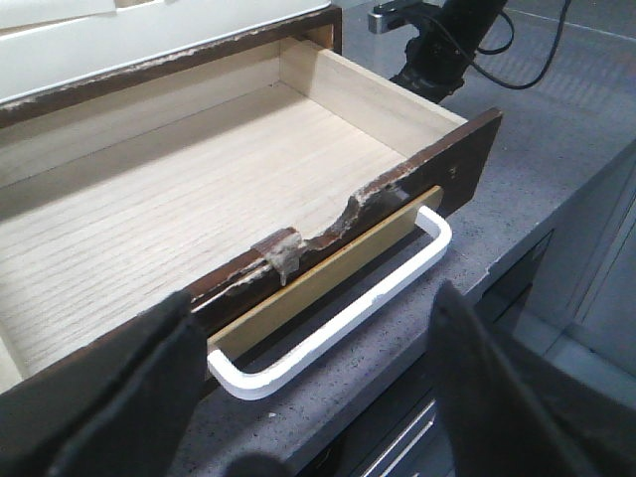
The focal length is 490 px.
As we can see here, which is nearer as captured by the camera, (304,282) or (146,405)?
(146,405)

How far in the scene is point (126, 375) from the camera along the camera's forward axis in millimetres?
79

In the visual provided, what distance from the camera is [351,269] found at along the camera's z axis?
27.9cm

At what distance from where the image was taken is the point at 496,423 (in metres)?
0.082

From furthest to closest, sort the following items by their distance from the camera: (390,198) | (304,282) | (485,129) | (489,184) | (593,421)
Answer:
(489,184) → (485,129) → (390,198) → (304,282) → (593,421)

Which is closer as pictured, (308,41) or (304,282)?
(304,282)

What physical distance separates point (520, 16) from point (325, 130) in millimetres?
724

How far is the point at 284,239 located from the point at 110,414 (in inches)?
6.33

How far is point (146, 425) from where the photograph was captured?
84 mm

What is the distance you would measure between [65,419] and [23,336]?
243 millimetres

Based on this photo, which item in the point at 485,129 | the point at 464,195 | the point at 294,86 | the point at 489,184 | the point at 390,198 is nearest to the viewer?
the point at 390,198

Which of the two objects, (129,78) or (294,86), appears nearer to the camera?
(129,78)

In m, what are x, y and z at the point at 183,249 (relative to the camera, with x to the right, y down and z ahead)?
(-0.088, 0.022, 0.318)

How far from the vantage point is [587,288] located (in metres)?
1.197

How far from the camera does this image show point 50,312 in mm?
280

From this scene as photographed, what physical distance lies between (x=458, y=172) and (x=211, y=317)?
0.617 feet

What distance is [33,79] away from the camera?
286mm

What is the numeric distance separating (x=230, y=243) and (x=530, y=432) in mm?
267

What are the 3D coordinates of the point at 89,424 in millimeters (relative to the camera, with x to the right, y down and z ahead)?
(-32, 29, 68)

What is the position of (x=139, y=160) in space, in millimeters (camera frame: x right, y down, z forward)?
(-140, -44, 383)

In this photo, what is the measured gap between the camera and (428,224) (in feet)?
0.984

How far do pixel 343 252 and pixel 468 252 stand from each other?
24.8 cm

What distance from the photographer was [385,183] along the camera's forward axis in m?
0.262
